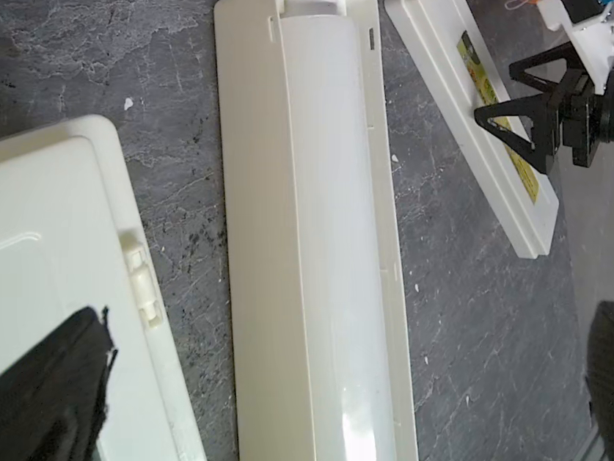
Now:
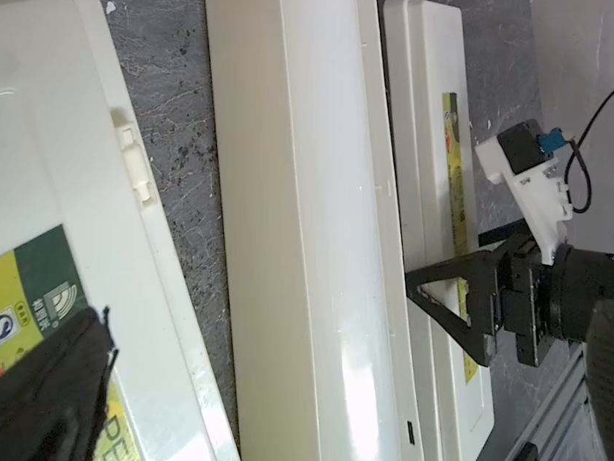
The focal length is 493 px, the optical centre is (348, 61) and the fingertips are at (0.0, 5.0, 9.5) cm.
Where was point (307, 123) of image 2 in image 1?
[313, 219]
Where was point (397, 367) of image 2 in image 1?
[402, 457]
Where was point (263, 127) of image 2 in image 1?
[271, 219]
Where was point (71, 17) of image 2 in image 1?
[89, 158]
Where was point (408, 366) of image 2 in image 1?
out of view
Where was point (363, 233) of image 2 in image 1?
[369, 323]
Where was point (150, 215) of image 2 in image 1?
[154, 333]
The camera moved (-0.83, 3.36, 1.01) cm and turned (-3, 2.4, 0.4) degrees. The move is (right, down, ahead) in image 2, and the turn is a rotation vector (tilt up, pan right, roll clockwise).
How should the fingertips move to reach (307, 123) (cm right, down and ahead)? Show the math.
Match in image 1: (313, 219)
Lens distortion: small, but non-square pixels can throw off triangulation
Estimated depth ≈ 24.9 cm
Right of the camera ≈ -2.1 cm
Down from the camera ≈ 2.9 cm
Offset = (right, down, depth) - fingertips = (-2.1, 2.9, 24.9) - (0.0, 5.0, 9.5) = (-2.1, -2.1, 15.4) cm
Between the fingers? no
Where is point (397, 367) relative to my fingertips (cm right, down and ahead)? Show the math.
Match in image 1: (402, 457)
Lens distortion: small, but non-square pixels can throw off triangulation
Estimated depth ≈ 29.6 cm
Right of the camera ≈ 2.9 cm
Down from the camera ≈ 17.3 cm
Offset = (right, down, depth) - fingertips = (2.9, 17.3, 29.6) - (0.0, 5.0, 9.5) = (2.9, 12.3, 20.1) cm
Between the fingers? no
